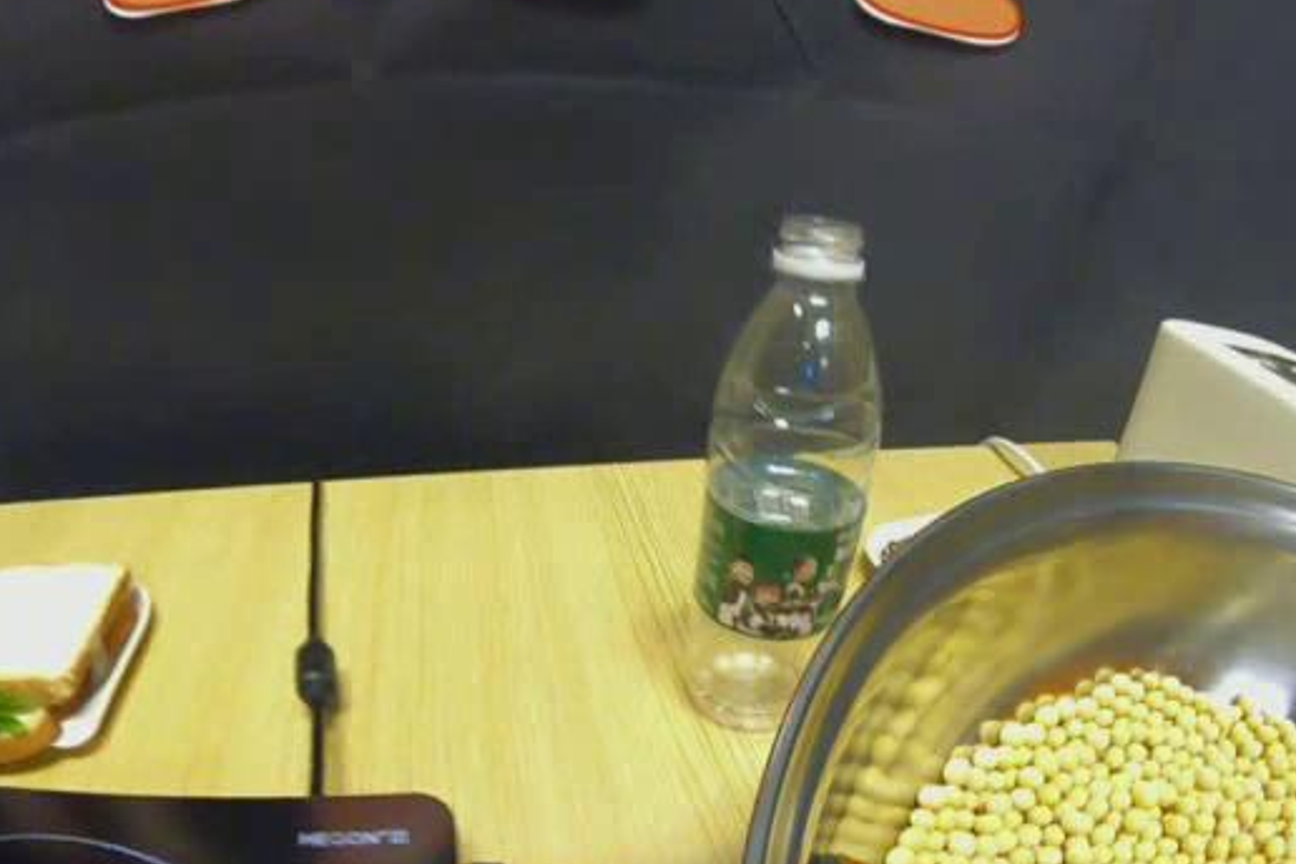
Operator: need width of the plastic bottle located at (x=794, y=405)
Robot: roughly 2.3 inches
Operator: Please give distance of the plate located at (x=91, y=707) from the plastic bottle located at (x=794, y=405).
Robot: approx 13.1 inches
